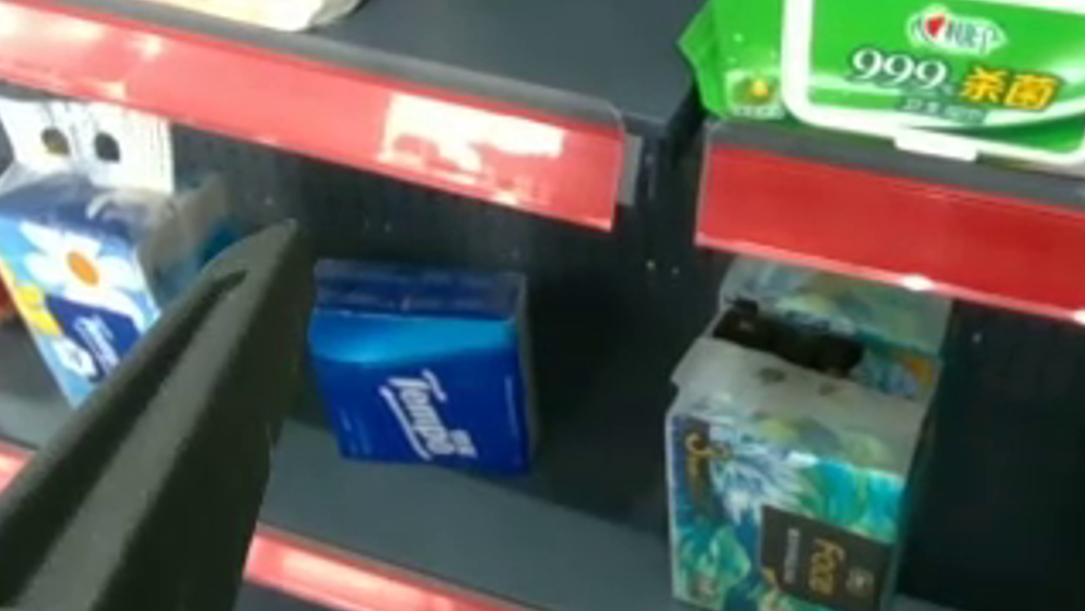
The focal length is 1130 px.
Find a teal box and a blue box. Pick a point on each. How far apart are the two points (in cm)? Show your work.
Teal box: at (789, 442), depth ≈ 58.4 cm
Blue box: at (417, 332), depth ≈ 72.5 cm
Offset across the image ≈ 23.1 cm
Depth offset = 72.5 - 58.4 = 14.1 cm
Straight-line distance = √(offset across the image² + depth offset²) = √(23.1² + 14.1²) = 27.1 cm
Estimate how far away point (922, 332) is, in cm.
64.2
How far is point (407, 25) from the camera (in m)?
0.473
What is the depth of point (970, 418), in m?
0.863
